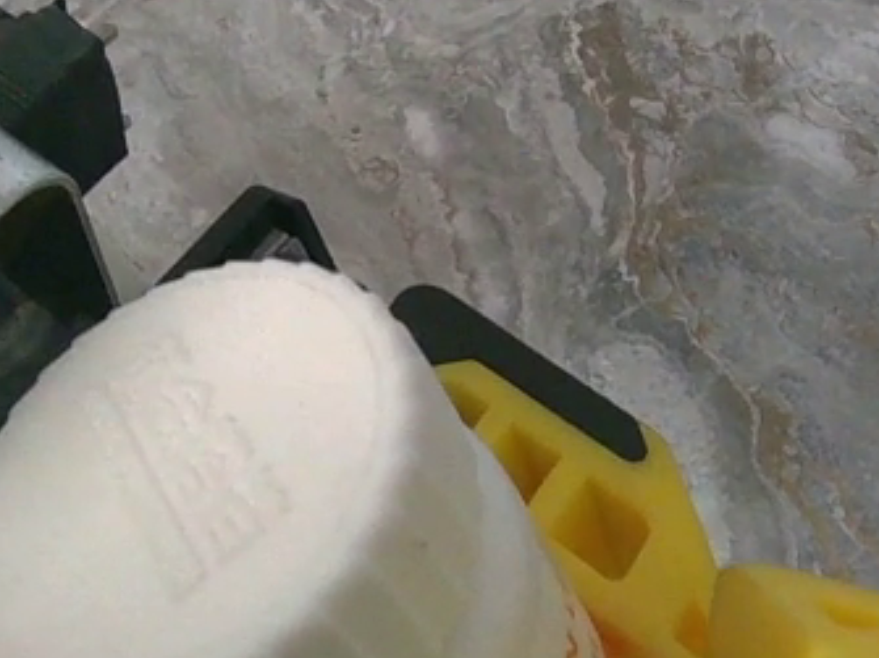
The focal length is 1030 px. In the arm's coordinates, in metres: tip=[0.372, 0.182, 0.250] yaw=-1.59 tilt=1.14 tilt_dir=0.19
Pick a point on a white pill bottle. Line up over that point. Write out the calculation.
White pill bottle: pixel (255, 575)
Spot straight below the gripper: (366, 622)
Gap right in the picture: about 0.006 m (measured in the arm's xy plane; from this camera angle, the point appears left of the landing spot)
Gap up in the picture: about -0.007 m (measured in the arm's xy plane; from this camera angle, the point appears above the landing spot)
Picture right, in the arm's axes = (cos(yaw), sin(yaw)) = (cos(-1.59), sin(-1.59)) = (-0.019, -1.000)
Picture up, in the arm's axes = (-sin(yaw), cos(yaw)) = (1.000, -0.019)
Move = gap right * picture right + gap up * picture up = 0.006 * (-0.019, -1.000) + (-0.007) * (1.000, -0.019) = (-0.007, -0.006) m
Goal = tip + move = (0.372, 0.182) + (-0.007, -0.006) = (0.365, 0.176) m
Length of the move = sqrt((-0.007)^2 + (-0.006)^2) = 0.009 m
Lined up to begin with (within 0.02 m)? 0.009 < 0.02, so yes
